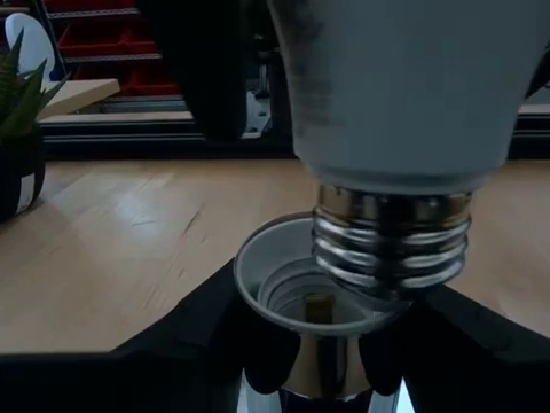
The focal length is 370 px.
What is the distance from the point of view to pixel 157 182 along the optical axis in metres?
0.314

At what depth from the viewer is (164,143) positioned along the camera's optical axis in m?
0.358

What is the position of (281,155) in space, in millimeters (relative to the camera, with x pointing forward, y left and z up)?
(345, -6, 47)

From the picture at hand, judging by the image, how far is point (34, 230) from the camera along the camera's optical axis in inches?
10.12

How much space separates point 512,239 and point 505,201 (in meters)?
0.049

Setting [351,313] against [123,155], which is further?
[123,155]

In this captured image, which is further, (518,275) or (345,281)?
(518,275)

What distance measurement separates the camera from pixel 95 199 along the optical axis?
294mm

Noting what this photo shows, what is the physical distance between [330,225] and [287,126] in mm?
291

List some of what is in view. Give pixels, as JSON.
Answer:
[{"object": "socket", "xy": [307, 286]}]

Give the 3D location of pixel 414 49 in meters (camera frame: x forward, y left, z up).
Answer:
(0.043, -0.016, 0.018)

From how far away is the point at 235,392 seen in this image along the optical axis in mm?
80

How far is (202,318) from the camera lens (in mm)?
69

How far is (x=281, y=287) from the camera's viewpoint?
0.278 feet

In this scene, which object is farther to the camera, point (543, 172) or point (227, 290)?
point (543, 172)

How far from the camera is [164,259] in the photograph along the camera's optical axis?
0.216 metres

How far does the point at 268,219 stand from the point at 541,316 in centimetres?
15.6

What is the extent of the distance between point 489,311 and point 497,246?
161mm
